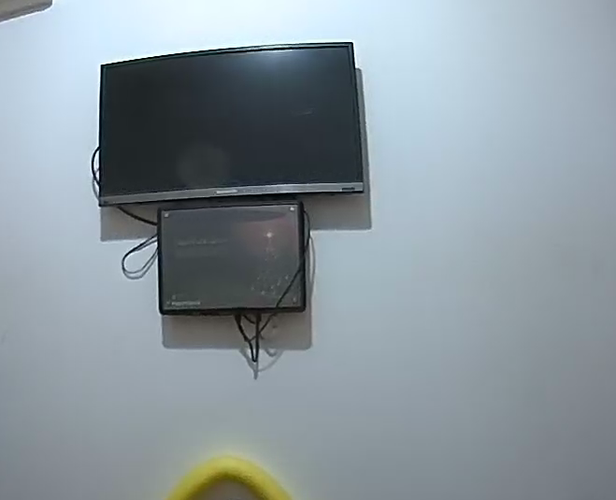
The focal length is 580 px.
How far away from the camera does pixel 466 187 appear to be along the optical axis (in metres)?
1.59

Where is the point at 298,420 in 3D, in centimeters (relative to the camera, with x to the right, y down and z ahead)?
(-2.2, 46.4, 154.0)

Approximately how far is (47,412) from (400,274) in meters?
1.11

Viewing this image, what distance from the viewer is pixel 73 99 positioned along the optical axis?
5.415ft

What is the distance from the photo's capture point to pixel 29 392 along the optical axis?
155.8 cm

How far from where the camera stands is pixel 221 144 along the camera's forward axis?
1550 millimetres

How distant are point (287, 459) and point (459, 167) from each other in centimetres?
95.2

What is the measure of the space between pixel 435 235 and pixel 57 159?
112.2 cm

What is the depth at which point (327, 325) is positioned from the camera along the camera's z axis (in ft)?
5.13

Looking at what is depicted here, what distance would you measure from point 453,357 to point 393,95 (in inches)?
29.61

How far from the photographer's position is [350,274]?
1.57 m

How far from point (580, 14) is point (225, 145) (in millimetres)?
1233

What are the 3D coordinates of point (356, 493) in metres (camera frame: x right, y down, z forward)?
(0.148, 0.673, 1.514)

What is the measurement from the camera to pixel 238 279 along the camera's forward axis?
150.1 cm

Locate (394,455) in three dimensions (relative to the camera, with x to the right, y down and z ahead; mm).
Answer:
(251, 558, 1522)

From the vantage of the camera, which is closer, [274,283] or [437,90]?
[274,283]

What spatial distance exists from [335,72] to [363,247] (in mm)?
493

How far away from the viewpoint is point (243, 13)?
1661 mm

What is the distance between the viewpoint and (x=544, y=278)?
1.56m
